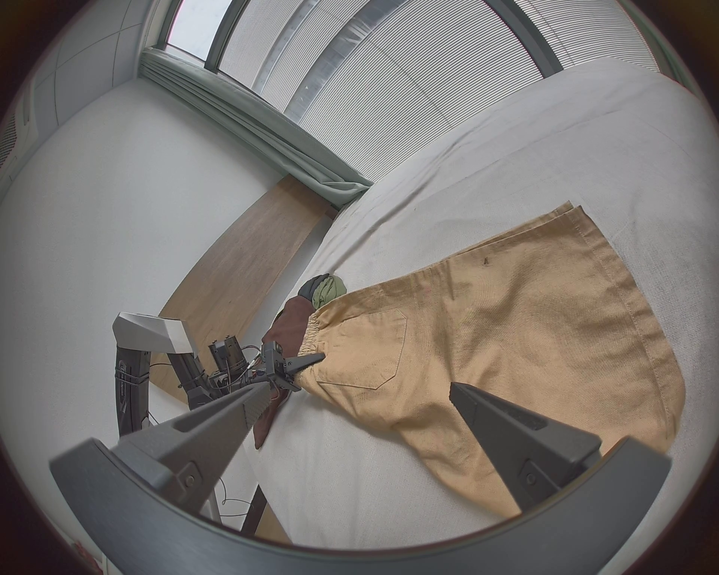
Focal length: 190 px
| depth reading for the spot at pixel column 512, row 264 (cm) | 18.0 |
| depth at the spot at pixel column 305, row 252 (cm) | 117.6 |
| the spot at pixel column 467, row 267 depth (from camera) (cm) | 22.3 |
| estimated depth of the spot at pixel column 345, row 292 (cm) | 50.1 |
